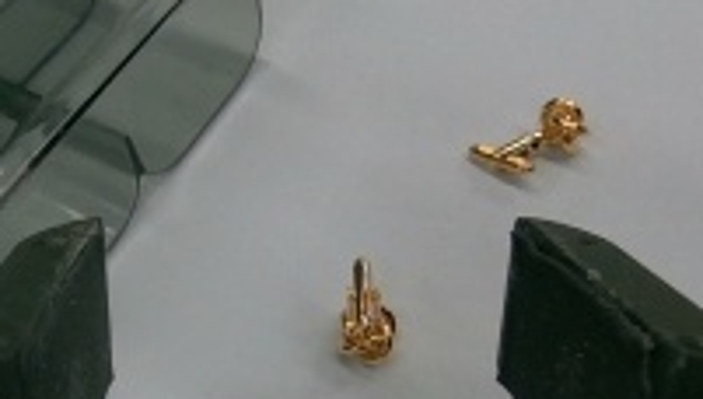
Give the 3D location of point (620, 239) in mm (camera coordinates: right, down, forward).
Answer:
(64, 10, 192)

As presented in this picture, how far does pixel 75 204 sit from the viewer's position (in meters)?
0.186

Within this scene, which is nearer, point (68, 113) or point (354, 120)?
point (68, 113)

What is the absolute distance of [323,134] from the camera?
0.700 feet

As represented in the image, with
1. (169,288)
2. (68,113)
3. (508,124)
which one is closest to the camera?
(68,113)

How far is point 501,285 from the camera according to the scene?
18.5 centimetres

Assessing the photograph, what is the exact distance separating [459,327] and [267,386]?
47mm

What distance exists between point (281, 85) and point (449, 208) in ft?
0.207

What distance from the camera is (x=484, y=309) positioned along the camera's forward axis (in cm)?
18.1

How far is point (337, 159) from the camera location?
20.8 centimetres

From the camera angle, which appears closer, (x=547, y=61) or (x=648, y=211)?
(x=648, y=211)

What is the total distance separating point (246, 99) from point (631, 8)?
11.6 cm

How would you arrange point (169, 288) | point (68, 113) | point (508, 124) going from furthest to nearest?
1. point (508, 124)
2. point (169, 288)
3. point (68, 113)

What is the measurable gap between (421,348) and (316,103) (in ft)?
0.263

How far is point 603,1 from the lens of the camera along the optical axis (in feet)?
0.786

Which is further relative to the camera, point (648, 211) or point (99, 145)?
point (648, 211)

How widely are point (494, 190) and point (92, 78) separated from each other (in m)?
0.103

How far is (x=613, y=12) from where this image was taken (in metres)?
0.237

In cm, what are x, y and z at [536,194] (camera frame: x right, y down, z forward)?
(4.6, -0.1, 20.0)

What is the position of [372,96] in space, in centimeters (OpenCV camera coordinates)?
(0.5, -2.9, 22.1)

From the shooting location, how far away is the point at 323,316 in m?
0.181

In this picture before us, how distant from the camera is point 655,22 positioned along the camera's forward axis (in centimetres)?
23.3

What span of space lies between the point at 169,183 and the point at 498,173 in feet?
0.287
